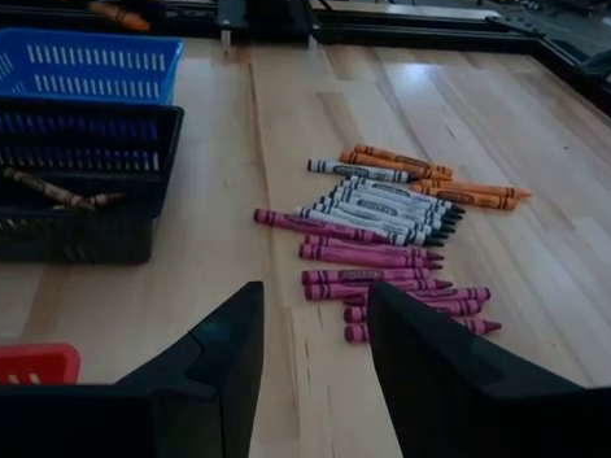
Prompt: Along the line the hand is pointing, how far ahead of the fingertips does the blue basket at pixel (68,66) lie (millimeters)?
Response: About 297 mm.

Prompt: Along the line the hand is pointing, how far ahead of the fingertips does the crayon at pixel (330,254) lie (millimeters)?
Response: About 146 mm.

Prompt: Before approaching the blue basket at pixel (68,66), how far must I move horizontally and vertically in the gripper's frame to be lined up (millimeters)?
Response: Left 193 mm / up 57 mm.

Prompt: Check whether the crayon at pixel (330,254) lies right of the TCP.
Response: Yes.

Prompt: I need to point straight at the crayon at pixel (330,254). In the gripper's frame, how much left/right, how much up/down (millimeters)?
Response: Right 23 mm / down 54 mm.

